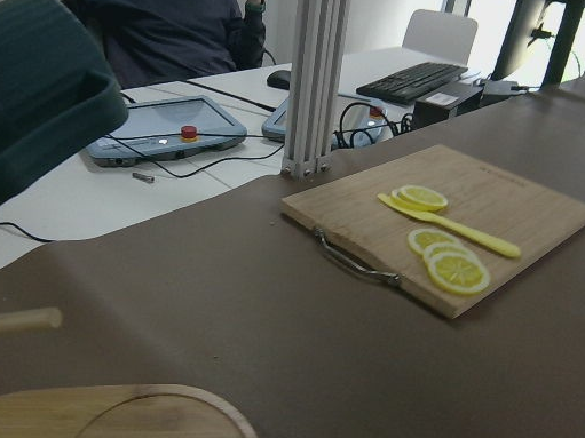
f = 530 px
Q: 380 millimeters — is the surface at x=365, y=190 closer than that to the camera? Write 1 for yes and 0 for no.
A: 0
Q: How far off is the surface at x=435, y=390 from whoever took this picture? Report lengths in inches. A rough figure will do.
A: around 17 inches
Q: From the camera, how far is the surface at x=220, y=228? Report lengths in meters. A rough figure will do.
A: around 0.59 meters
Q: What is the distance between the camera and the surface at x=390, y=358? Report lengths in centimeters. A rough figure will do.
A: around 44 centimeters
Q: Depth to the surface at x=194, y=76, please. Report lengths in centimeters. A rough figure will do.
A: around 165 centimeters
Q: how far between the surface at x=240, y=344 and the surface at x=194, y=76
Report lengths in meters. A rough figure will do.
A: around 1.35 meters
